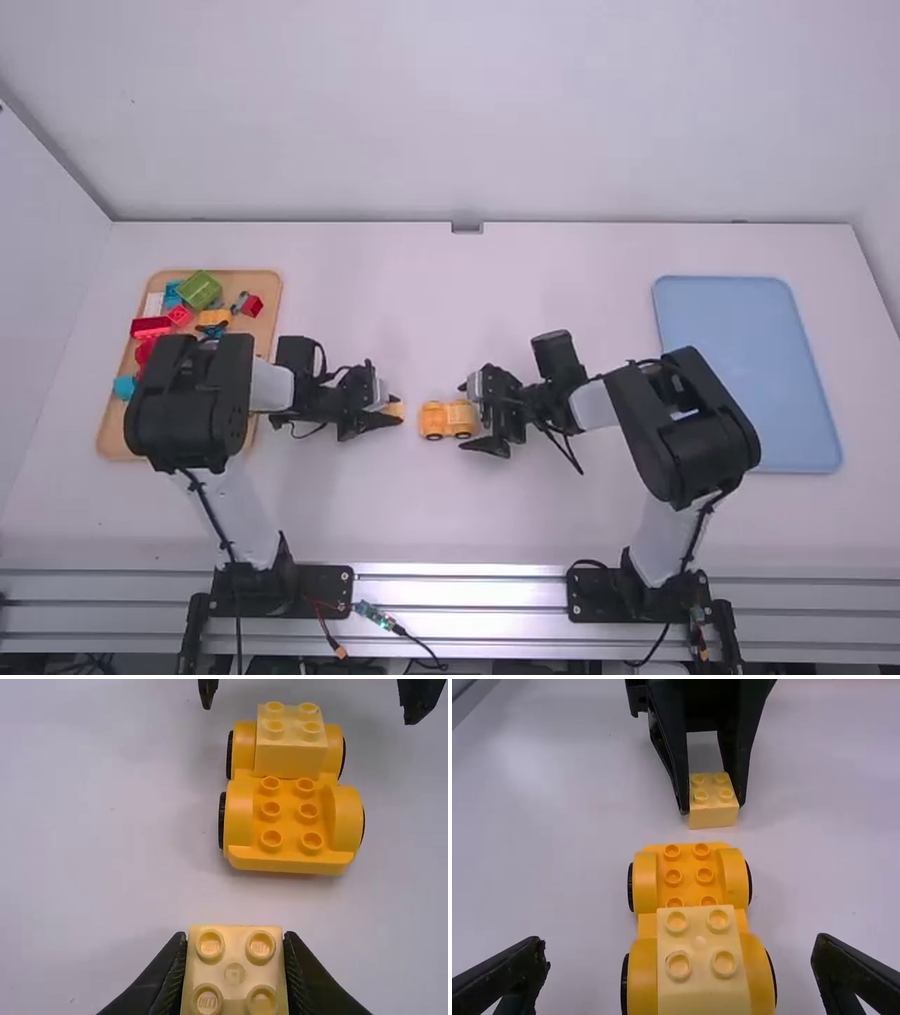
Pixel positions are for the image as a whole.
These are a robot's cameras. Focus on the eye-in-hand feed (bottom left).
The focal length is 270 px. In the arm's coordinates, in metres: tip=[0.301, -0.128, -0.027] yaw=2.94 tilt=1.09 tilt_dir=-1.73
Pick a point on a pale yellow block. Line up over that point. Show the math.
Pale yellow block: pixel (290, 742)
Spot straight below the gripper: (231, 948)
Offset right in the picture ≈ 0.028 m
Offset up in the picture ≈ 0.082 m
Picture right, in the arm's axes = (cos(yaw), sin(yaw)) = (cos(2.94), sin(2.94)) = (-0.980, 0.200)
Picture up, in the arm's axes = (-sin(yaw), cos(yaw)) = (-0.200, -0.980)
Move = offset right × picture right + offset up × picture up = 0.028 × (-0.980, 0.200) + 0.082 × (-0.200, -0.980) = (-0.044, -0.075) m
New position = tip + move = (0.301, -0.128) + (-0.044, -0.075) = (0.257, -0.203) m
Distance to move = √((-0.044)² + (-0.075)²) = 0.087 m
Lined up already (within 0.02 m)? 0.087 ≥ 0.02, so no
